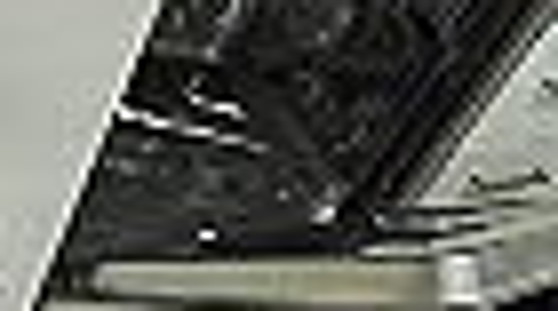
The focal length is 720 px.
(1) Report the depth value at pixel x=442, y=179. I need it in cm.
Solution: About 101.6 cm.
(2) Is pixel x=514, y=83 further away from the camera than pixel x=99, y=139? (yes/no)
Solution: Yes.
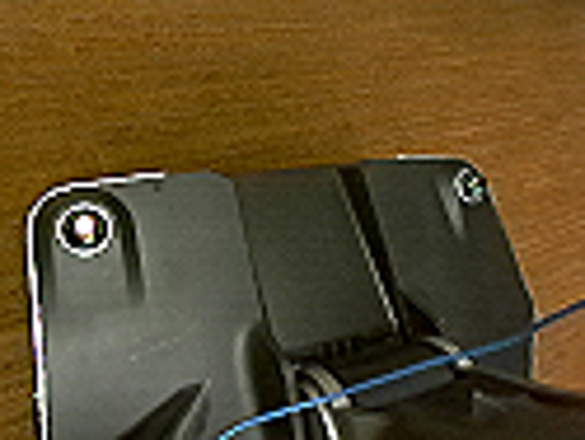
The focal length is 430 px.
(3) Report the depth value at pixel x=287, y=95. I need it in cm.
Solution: About 90.0 cm.
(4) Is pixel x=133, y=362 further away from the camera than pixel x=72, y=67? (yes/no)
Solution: No.
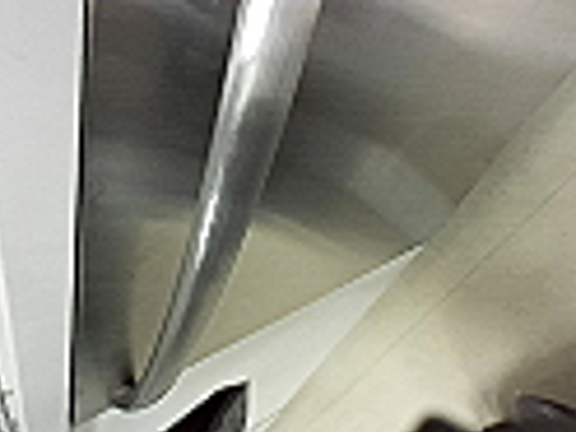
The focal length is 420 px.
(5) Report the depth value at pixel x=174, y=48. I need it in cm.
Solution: About 19.5 cm.
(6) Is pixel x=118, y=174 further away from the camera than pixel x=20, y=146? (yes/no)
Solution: Yes.
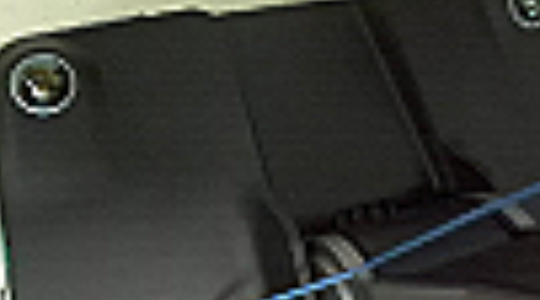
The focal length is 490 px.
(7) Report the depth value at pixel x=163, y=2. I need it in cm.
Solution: About 75.1 cm.
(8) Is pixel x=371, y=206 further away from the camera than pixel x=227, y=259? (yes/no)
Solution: Yes.
